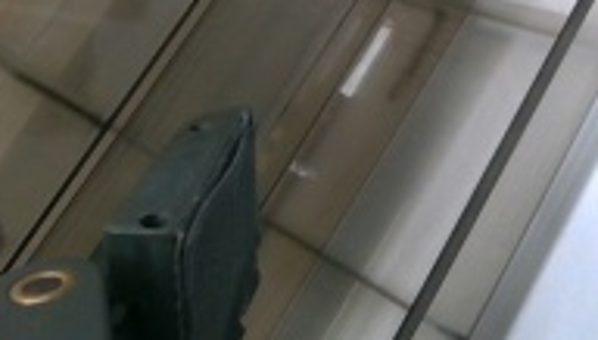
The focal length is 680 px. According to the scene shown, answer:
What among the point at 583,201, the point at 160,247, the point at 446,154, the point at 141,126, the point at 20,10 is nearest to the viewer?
the point at 160,247

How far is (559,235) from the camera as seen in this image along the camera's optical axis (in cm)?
14.0

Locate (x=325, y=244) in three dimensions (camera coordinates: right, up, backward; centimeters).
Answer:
(0.7, -1.8, -16.7)

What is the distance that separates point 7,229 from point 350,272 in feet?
0.258

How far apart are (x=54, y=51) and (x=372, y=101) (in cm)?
8.0

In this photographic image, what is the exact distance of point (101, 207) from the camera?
111mm

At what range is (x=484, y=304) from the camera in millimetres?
143

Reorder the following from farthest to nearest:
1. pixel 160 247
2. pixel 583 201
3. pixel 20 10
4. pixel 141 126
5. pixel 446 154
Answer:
pixel 446 154, pixel 583 201, pixel 141 126, pixel 20 10, pixel 160 247

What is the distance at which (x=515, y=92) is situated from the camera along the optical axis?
158mm

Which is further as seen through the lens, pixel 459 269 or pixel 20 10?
pixel 459 269

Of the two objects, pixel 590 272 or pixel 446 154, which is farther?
pixel 446 154

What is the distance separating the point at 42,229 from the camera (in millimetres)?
113

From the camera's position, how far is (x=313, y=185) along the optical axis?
15.9 cm

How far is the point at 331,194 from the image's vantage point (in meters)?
0.164

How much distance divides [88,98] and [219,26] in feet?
0.086

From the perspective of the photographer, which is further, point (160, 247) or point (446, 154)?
point (446, 154)

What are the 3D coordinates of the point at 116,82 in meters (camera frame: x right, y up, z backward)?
(-0.029, 0.014, -0.113)

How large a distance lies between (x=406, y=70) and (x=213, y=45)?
0.060m

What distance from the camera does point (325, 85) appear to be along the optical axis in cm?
14.7

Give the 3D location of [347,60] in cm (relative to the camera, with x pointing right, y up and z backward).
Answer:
(1.1, 2.4, -14.9)

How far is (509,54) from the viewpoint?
0.531ft

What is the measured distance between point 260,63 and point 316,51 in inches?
0.59

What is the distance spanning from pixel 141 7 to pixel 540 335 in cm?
9.8
